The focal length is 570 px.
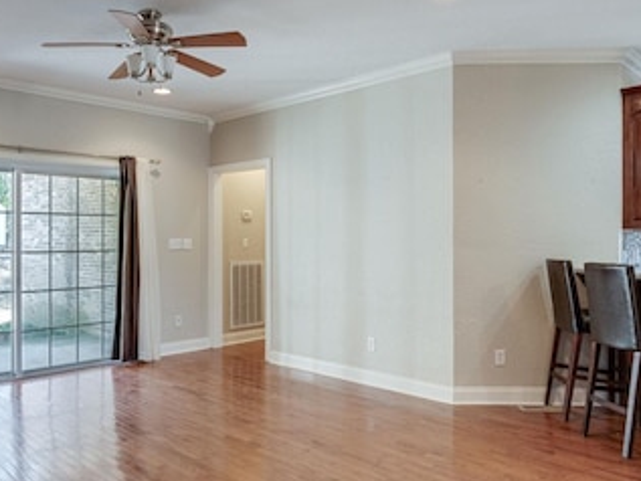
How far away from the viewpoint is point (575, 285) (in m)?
4.36

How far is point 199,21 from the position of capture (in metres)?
3.71

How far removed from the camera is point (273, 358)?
19.7 feet

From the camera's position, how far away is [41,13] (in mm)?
3455

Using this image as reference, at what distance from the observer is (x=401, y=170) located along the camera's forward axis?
16.5 feet

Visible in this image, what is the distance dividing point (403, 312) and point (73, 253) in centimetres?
329

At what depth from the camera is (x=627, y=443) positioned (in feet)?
11.9

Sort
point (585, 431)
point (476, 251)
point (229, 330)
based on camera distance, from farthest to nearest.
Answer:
point (229, 330), point (476, 251), point (585, 431)

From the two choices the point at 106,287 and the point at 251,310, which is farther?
the point at 251,310

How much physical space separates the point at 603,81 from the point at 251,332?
4.75 meters

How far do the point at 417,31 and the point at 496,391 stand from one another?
2.83m

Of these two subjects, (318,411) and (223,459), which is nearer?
(223,459)

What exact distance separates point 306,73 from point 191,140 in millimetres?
2038

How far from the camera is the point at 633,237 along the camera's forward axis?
5099mm

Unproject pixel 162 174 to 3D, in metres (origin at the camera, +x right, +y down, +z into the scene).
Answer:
(-1.80, -0.74, 6.19)

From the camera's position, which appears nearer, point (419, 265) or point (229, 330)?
point (419, 265)

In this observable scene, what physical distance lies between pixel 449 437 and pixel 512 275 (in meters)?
1.46

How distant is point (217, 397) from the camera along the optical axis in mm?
4660

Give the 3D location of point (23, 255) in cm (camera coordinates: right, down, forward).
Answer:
(-285, 14, 512)

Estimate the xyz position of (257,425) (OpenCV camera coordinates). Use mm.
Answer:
(-463, 1306, 3991)

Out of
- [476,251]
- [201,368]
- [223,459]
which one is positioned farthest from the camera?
[201,368]

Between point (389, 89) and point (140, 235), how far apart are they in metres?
2.89

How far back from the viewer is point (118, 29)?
3787mm
